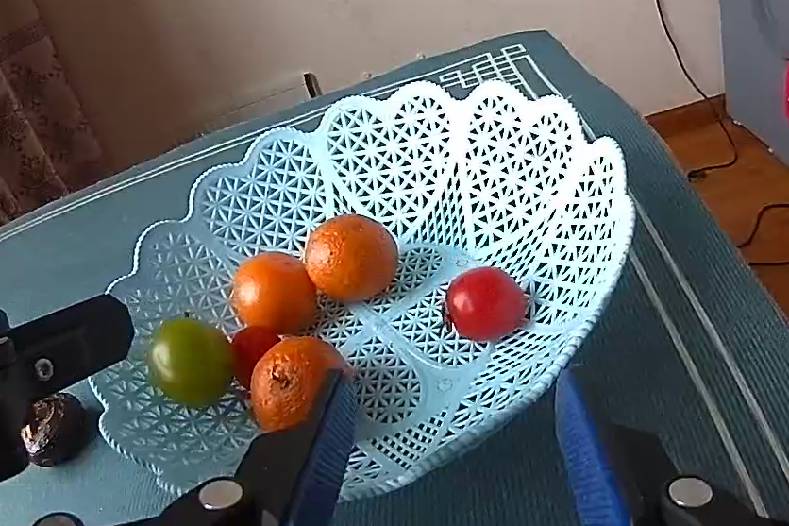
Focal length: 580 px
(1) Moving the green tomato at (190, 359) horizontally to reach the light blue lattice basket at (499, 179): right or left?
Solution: right
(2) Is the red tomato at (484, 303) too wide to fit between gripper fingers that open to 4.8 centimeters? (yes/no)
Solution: no
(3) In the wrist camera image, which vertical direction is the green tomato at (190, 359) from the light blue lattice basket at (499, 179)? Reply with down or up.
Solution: down
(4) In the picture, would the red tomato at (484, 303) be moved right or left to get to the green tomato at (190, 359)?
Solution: left
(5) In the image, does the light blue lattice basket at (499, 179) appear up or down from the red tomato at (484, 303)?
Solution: up
